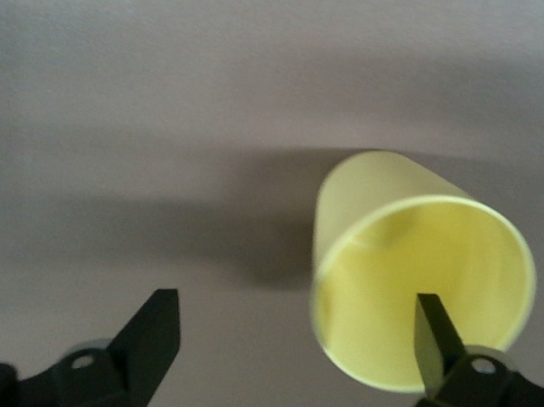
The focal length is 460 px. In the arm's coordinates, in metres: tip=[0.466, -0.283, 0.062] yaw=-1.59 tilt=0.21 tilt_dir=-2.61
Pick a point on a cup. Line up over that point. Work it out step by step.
Cup: at (399, 234)
Where the gripper would land: (289, 237)
Gap right in the image ≈ 0.055 m
Gap up in the image ≈ 0.001 m
Image right, in the arm's axes = (cos(yaw), sin(yaw)) = (cos(-1.59), sin(-1.59)) = (-0.019, -1.000)
Image up, in the arm's axes = (-sin(yaw), cos(yaw)) = (1.000, -0.019)
Move = gap right * image right + gap up * image up = 0.055 * (-0.019, -1.000) + 0.001 * (1.000, -0.019) = (0.000, -0.055) m
New position = tip + move = (0.466, -0.283) + (0.000, -0.055) = (0.466, -0.338) m
Length of the move = sqrt(0.000^2 + (-0.055)^2) = 0.055 m
Lined up already (within 0.02 m)? 0.055 >= 0.02, so no
